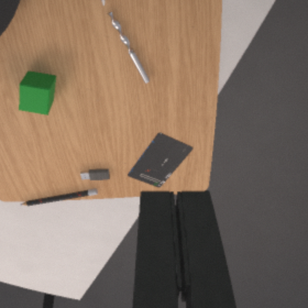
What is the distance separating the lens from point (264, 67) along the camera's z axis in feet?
3.97

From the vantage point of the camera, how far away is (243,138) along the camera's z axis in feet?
4.78

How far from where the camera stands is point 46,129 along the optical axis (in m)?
0.36

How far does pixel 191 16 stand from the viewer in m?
0.28

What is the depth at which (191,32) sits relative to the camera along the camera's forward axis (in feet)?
0.97

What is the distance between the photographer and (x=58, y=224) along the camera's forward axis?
1.622 ft

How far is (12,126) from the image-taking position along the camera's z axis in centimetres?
35.7

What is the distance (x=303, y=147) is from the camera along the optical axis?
152.3 cm

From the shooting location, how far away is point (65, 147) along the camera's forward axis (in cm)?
38.6
